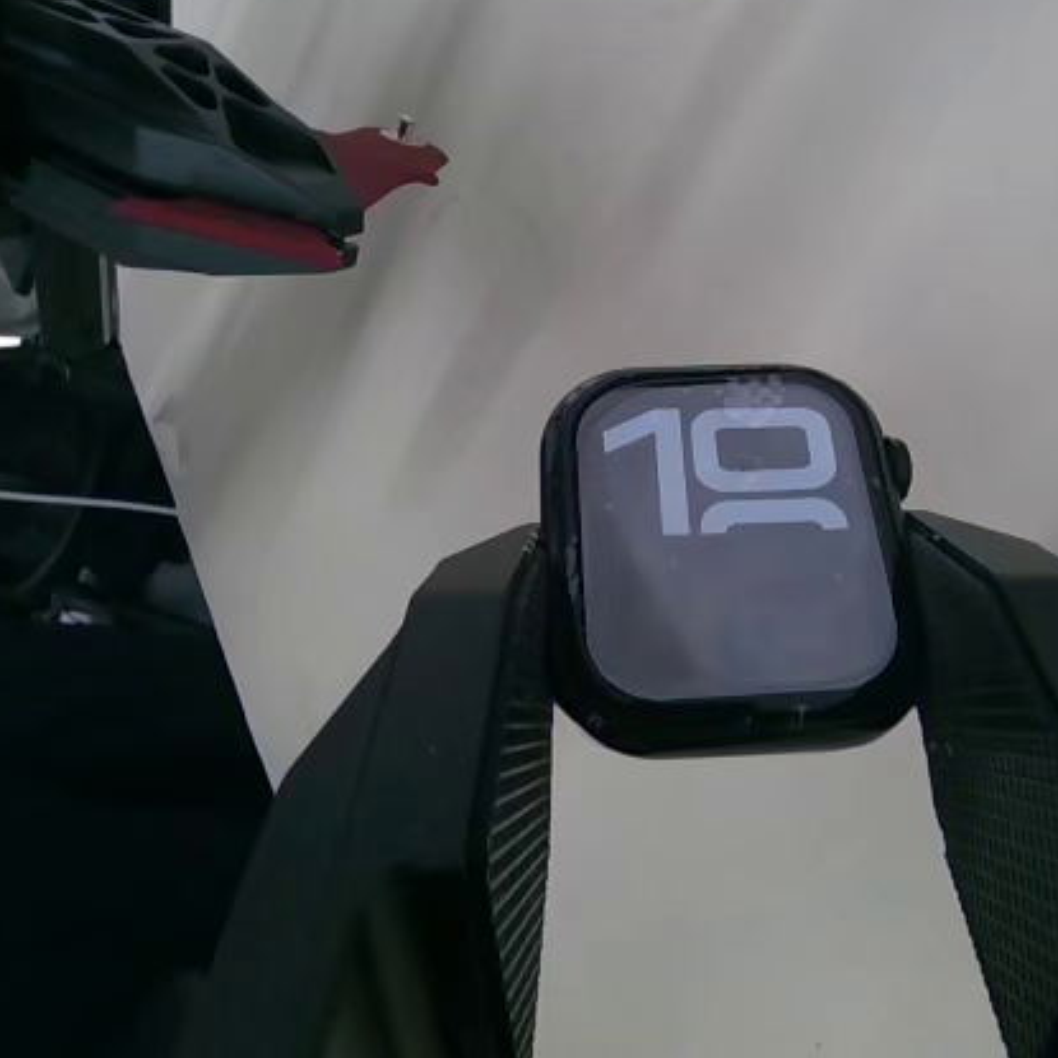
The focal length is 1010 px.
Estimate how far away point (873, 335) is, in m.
0.15
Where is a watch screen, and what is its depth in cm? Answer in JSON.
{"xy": [732, 557], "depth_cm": 9.2}
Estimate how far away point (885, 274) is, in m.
0.15
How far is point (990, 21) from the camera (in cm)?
14.9
